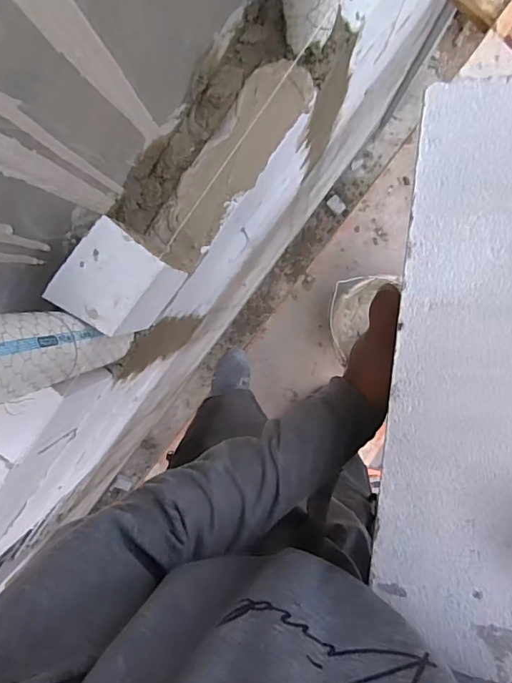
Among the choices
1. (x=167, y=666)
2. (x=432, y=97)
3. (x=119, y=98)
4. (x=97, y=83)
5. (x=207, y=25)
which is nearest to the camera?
(x=167, y=666)

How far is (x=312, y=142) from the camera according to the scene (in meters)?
1.048

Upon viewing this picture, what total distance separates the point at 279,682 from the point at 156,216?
2.376 ft

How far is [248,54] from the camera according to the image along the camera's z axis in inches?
30.54

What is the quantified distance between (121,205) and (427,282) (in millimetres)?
627

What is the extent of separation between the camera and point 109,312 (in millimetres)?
620

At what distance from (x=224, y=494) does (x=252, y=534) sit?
39 mm

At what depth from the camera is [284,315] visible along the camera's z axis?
132.7 centimetres

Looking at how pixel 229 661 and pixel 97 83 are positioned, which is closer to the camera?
pixel 229 661

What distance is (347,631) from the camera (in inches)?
10.46

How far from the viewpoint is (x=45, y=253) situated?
0.652 metres

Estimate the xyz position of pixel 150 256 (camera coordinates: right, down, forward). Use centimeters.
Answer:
(-13.2, -10.6, 61.5)

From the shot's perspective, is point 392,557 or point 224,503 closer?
point 392,557

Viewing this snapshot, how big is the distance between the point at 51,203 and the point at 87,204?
0.297ft

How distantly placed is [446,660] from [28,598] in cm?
26.6

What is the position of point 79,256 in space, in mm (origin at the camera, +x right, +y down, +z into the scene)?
(-222, -106, 619)

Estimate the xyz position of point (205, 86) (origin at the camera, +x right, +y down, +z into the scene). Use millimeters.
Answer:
(-77, -390, 763)

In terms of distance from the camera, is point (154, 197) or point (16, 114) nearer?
point (16, 114)

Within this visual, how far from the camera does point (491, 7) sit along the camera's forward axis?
134.0 cm

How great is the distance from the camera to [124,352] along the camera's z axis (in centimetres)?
79.2

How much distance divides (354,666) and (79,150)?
575mm

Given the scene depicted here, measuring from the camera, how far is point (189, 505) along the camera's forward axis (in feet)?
1.102

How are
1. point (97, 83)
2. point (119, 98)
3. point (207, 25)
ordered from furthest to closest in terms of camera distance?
point (207, 25)
point (119, 98)
point (97, 83)
